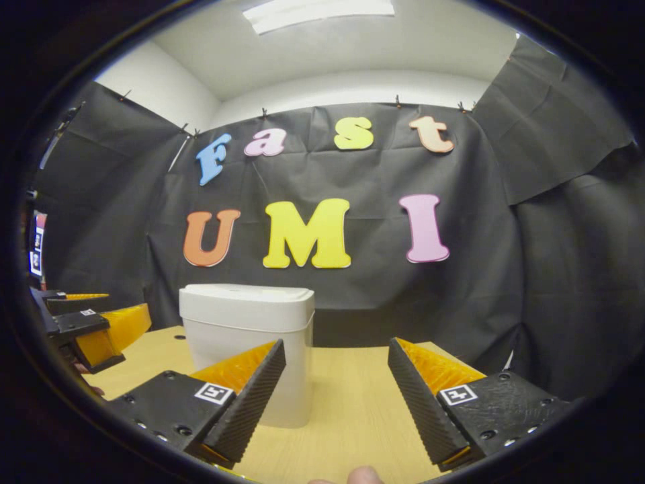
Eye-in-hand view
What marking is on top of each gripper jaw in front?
A black-and-white square tag
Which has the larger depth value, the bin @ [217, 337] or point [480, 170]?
The more distant is point [480, 170].
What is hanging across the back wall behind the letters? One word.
Fabric
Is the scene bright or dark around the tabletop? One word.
Bright
